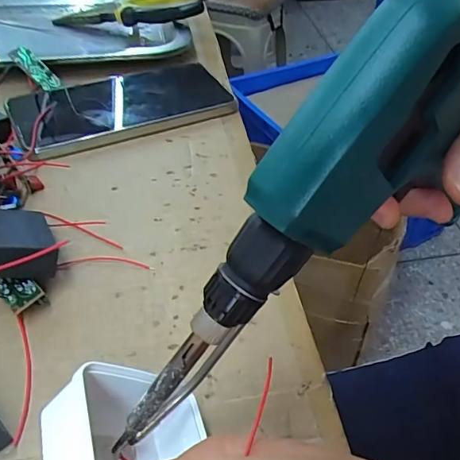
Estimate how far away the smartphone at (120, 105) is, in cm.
36.2
